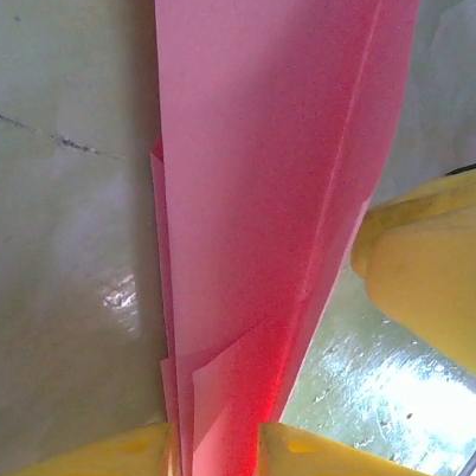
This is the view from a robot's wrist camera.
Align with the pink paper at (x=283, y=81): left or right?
The pink paper at (x=283, y=81)? right.
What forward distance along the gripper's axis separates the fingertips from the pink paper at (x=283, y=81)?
Still 4.5 cm.
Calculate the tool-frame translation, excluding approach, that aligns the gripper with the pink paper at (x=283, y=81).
It's 1.5 cm to the right and 5.9 cm up in the gripper's frame.
